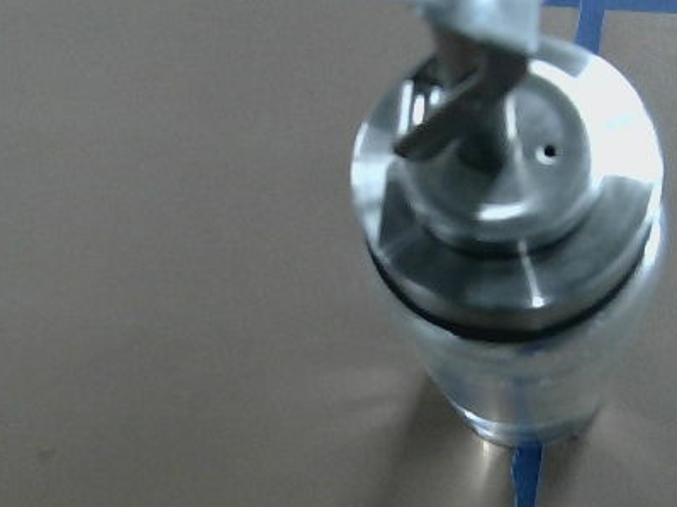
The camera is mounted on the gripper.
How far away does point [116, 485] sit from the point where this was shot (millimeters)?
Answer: Roughly 300 mm.
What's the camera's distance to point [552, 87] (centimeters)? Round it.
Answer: Roughly 12 cm.
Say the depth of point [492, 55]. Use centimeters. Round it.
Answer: Roughly 9 cm.
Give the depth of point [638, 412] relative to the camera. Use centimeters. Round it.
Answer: Roughly 27 cm.
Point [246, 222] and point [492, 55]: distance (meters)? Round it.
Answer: Roughly 0.24 m.
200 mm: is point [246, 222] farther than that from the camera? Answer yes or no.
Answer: Yes.
